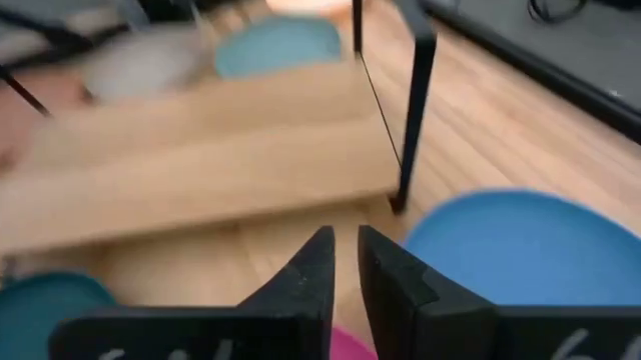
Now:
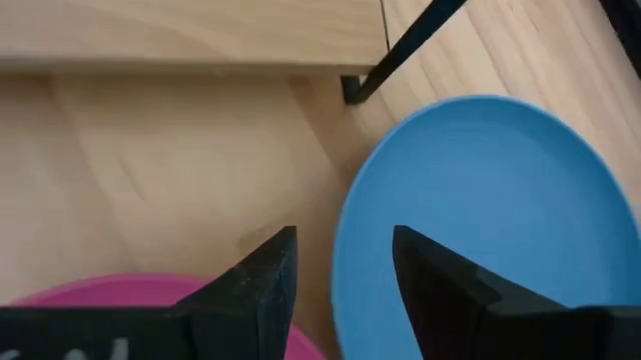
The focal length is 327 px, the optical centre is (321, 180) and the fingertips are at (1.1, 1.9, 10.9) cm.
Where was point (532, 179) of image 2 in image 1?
[545, 238]
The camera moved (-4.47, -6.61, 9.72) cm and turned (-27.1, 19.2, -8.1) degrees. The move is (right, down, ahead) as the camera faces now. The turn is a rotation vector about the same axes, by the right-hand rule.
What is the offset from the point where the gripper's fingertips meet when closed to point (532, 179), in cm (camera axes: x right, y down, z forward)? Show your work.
In image 1: (545, 238)
Lens distortion: small
With the camera's turn undone = (545, 238) rotated by (27.1, -19.2, 8.1) degrees = (412, 102)
Parallax in x = 412 − 532 = -120 px
Pixels from centre = 412 − 321 = 91 px
Depth = (focal length × move right − pixels from centre × move ahead) / parallax = (327 × (-4.47) − 91 × 9.72) / (-120) = (-1461.69 − 884.52) / (-120) = -2346.21 / (-120) = 19.6 cm
Right of the camera ≈ 12.9 cm
Down from the camera ≈ -0.1 cm
From the fingertips = (right, down, depth) − fingertips = (12.9, -0.1, 19.6) − (1.1, 1.9, 10.9) = (11.8, -2.0, 8.7) cm
Between the fingers? no
